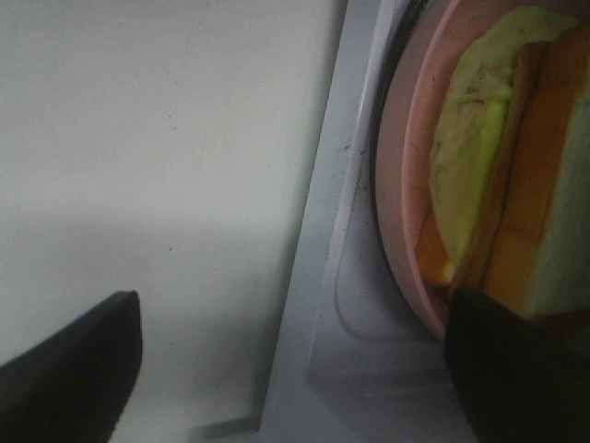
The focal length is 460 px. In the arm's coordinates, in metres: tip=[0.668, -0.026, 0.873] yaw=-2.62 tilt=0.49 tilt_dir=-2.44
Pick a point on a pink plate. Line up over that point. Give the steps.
Pink plate: at (398, 171)
Where the gripper would land: (173, 206)
Gap right in the image ≈ 0.068 m
Gap up in the image ≈ 0.027 m
Image right, in the arm's axes = (cos(yaw), sin(yaw)) = (cos(-2.62), sin(-2.62)) = (-0.867, -0.498)
Image up, in the arm's axes = (-sin(yaw), cos(yaw)) = (0.498, -0.867)
Move = gap right × image right + gap up × image up = 0.068 × (-0.867, -0.498) + 0.027 × (0.498, -0.867) = (-0.046, -0.057) m
New position = tip + move = (0.668, -0.026) + (-0.046, -0.057) = (0.622, -0.083) m
Length of the move = √((-0.046)² + (-0.057)²) = 0.073 m
Lined up before the move (within 0.02 m)? 0.073 ≥ 0.02, so no
